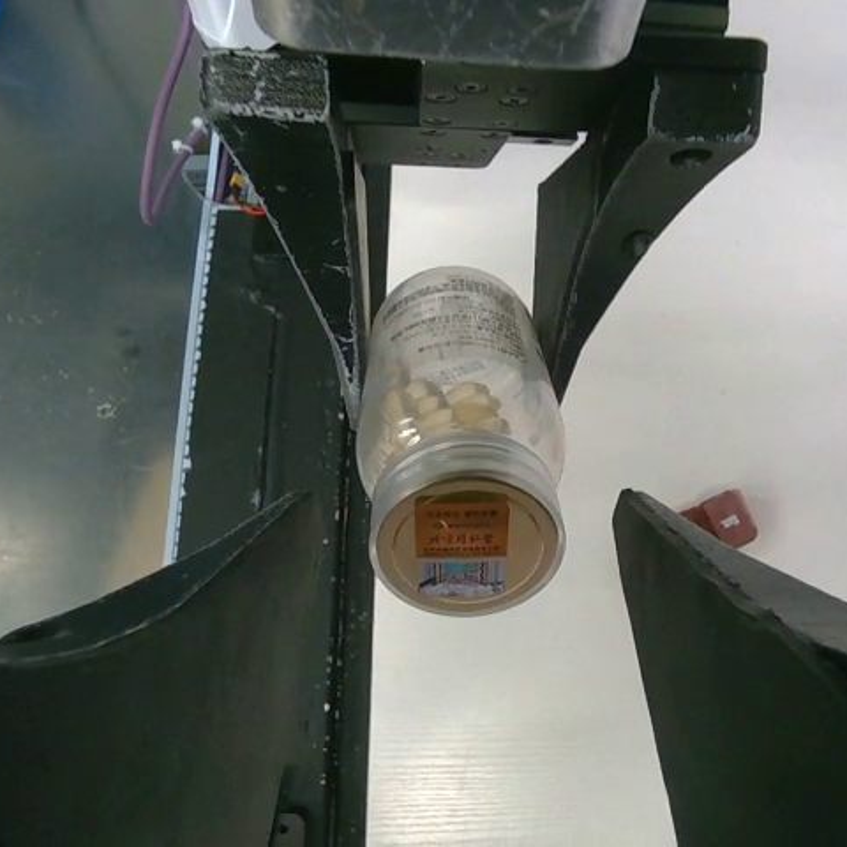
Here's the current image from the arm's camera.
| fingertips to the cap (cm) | 1 |
